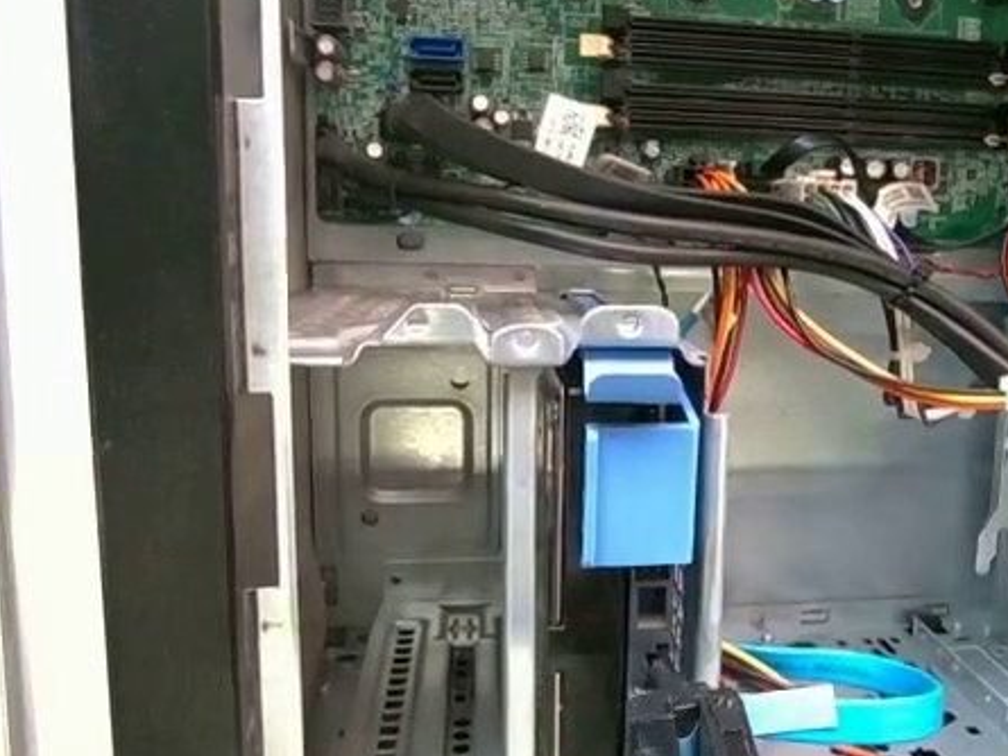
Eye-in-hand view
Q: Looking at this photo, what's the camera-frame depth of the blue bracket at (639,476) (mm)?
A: 163 mm or so.
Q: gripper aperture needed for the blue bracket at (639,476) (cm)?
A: Best guess: 2.1 cm.
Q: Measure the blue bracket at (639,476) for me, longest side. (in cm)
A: close to 4.0 cm
